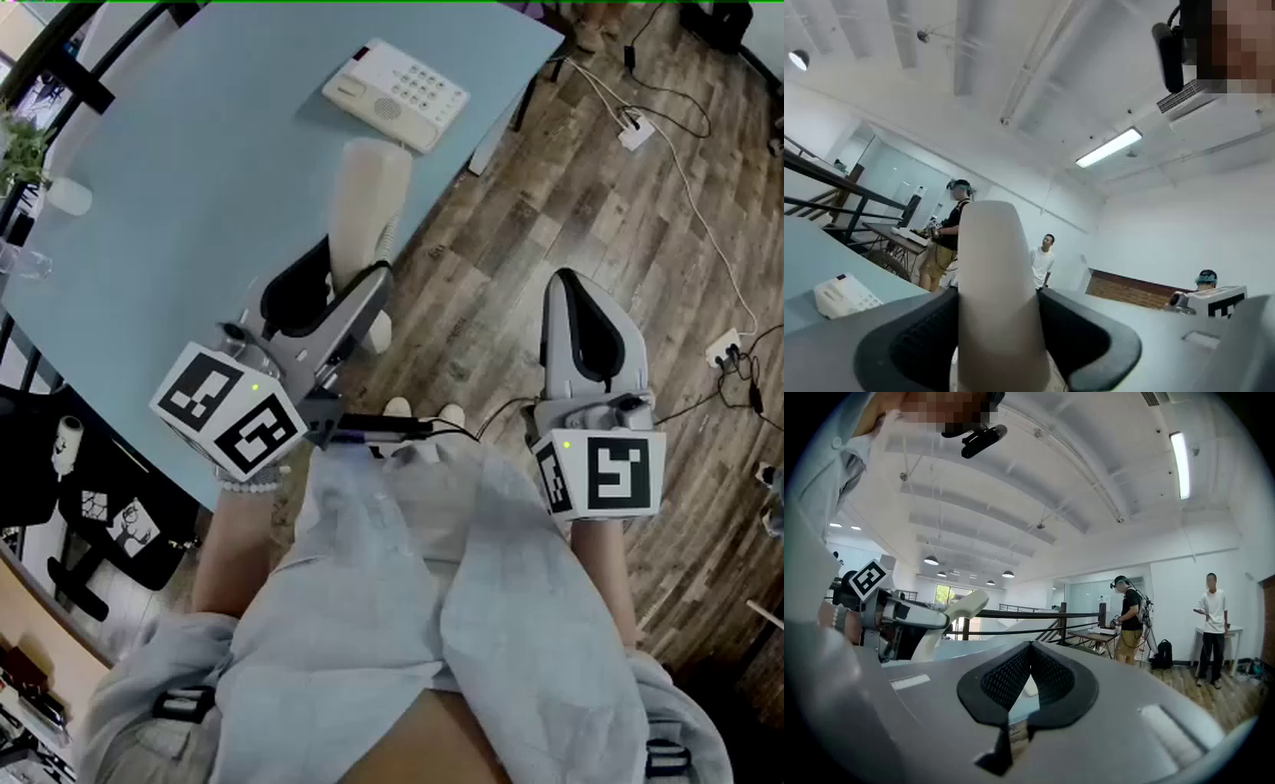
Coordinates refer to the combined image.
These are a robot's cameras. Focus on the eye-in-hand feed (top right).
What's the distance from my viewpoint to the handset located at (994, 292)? About 9.9 cm from the camera.
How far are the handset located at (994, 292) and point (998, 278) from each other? I get 0.9 cm.
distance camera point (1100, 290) The depth is 322.1 cm.
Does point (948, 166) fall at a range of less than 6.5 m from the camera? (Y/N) Y
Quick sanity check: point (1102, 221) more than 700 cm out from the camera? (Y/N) N
